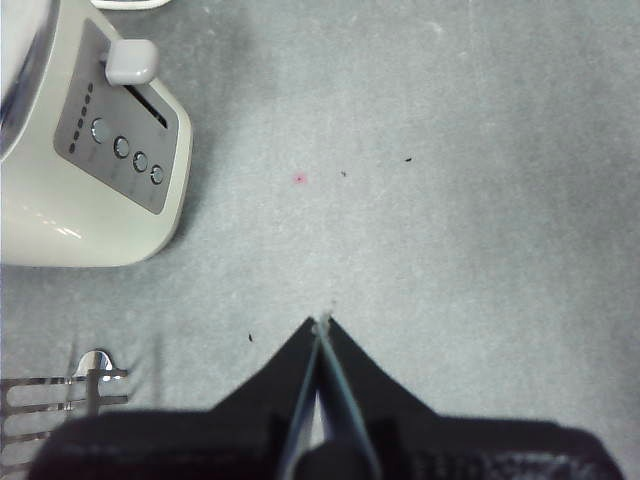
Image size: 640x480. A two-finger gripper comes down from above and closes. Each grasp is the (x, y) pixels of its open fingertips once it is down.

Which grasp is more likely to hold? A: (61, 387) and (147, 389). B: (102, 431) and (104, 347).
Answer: B

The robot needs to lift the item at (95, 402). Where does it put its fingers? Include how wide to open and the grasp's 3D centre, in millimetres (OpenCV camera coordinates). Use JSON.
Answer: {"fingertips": [[101, 424], [106, 354]], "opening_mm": 50, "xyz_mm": [-168, 114, 341]}

